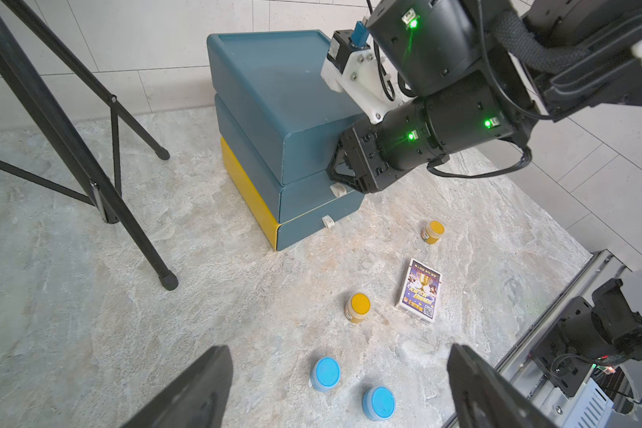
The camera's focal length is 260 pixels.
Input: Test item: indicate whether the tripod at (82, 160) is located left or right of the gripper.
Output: Left
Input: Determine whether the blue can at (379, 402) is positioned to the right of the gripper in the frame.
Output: Yes
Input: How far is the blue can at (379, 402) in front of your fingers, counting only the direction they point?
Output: 4.7 inches
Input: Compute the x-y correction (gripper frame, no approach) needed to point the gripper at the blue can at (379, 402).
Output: 1.8 inches to the right, 10.0 inches down
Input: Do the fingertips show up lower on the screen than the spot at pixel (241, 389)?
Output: No
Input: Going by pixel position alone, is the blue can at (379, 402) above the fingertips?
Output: No
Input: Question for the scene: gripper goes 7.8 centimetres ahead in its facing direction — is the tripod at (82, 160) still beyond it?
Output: Yes
